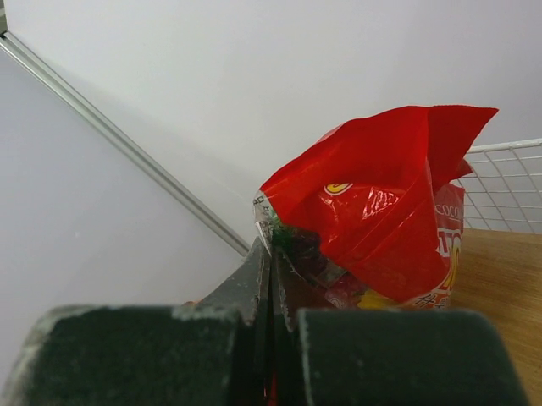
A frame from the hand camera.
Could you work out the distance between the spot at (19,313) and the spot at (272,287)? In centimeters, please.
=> 75.2 cm
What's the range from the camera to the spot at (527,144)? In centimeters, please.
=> 15.5 cm
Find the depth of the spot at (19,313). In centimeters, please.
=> 63.3 cm
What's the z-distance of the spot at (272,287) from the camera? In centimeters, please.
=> 9.5 cm
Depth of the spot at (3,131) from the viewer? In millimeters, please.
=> 641 mm
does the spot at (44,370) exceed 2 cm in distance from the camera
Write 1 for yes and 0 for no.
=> 1
